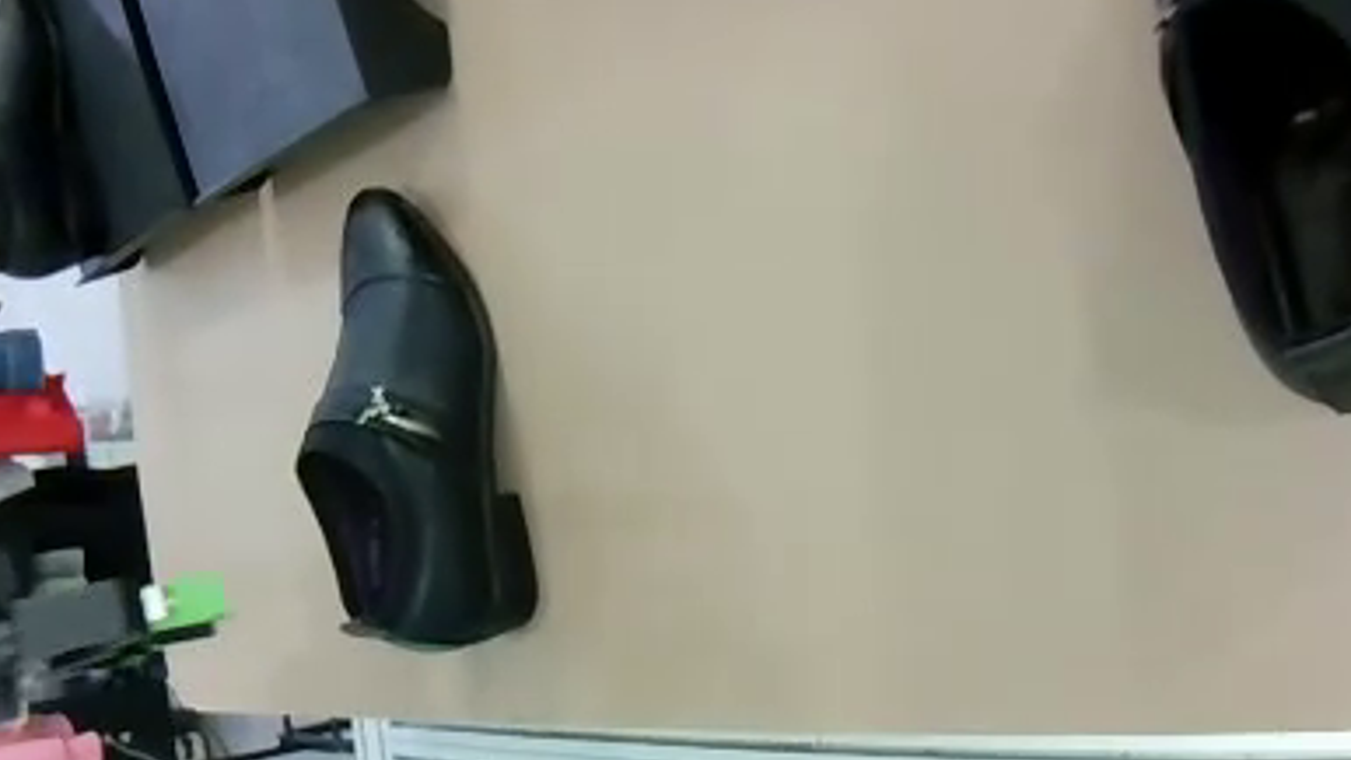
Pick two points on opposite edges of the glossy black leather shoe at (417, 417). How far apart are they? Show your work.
True size: about 10.2 cm
Edges: (306, 437), (492, 404)
Size in the image = sqrt((492 - 306)^2 + (437 - 404)^2) = 189 px
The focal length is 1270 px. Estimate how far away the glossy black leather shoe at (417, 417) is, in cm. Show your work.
Depth = focal length * true size / size in the image = 1270 * 10.2 / 189 = 68.5 cm
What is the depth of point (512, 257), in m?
0.68
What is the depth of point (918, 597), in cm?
51.8
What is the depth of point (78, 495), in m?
1.93
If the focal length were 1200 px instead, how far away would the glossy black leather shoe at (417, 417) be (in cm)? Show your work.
Depth = focal length * true size / size in the image = 1200 * 10.2 / 189 = 64.8 cm
